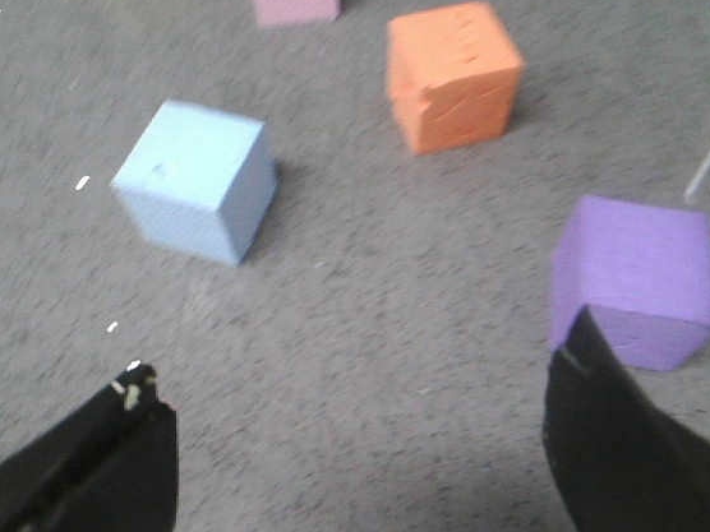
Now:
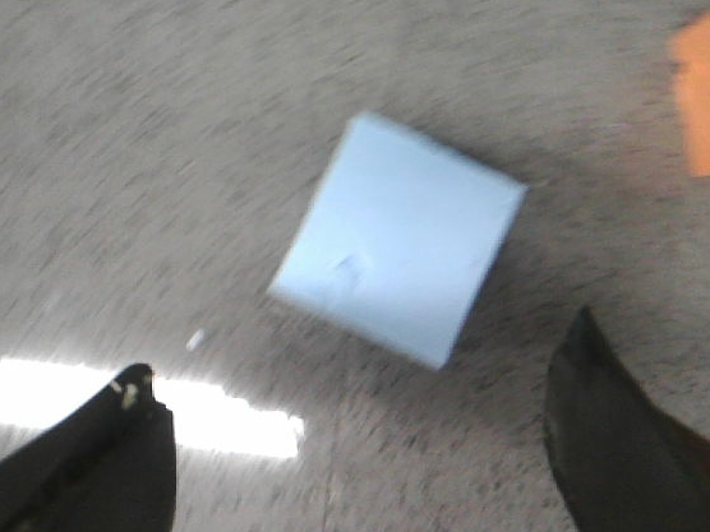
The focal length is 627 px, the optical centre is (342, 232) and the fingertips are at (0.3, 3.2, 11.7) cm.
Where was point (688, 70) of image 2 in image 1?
[398, 100]
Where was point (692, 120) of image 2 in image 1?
[406, 126]
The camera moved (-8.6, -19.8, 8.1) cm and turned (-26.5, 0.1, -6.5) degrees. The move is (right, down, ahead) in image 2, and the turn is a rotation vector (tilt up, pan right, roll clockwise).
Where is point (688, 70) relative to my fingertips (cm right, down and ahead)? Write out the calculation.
Match in image 1: (398, 100)
Lens distortion: small
Without the rotation = (398, 100) rotated by (26.5, -0.1, 6.5) degrees = (448, -254)
Disparity in y = -254 - 70 = -324 px
Pixels from centre = -254 - 232 = -486 px
Depth = (focal length * move down - pixels from centre * move ahead) / disparity = (627 * (-19.8) - (-486) * 8.1) / (-324) = (-12414.6 - (-3936.6)) / (-324) = -8478 / (-324) = 26.2 cm
Right of the camera = (x - centre x) * depth / focal length = (688 - 342) * 26.2 / 627 = 14.5 cm
Down from the camera = (y - centre y) * depth / focal length = (70 - 232) * 26.2 / 627 = -6.8 cm
From the fingertips = (right, down, depth) - fingertips = (14.5, -6.8, 26.2) - (0.3, 3.2, 11.7) = (14.2, -10.0, 14.5) cm
Would closing now pinch that exact spot? no
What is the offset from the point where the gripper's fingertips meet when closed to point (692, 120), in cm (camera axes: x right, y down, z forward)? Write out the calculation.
Match in image 1: (406, 126)
Lens distortion: small
Without the rotation = (406, 126) rotated by (26.5, -0.1, 6.5) degrees = (452, -213)
Disparity in y = -213 - 120 = -333 px
Pixels from centre = -213 - 232 = -445 px
Depth = (focal length * move down - pixels from centre * move ahead) / disparity = (627 * (-19.8) - (-445) * 8.1) / (-333) = (-12414.6 - (-3604.5)) / (-333) = -8810.1 / (-333) = 26.5 cm
Right of the camera = (x - centre x) * depth / focal length = (692 - 342) * 26.5 / 627 = 14.8 cm
Down from the camera = (y - centre y) * depth / focal length = (120 - 232) * 26.5 / 627 = -4.7 cm
From the fingertips = (right, down, depth) - fingertips = (14.8, -4.7, 26.5) - (0.3, 3.2, 11.7) = (14.5, -7.9, 14.8) cm
Would closing now pinch that exact spot? no
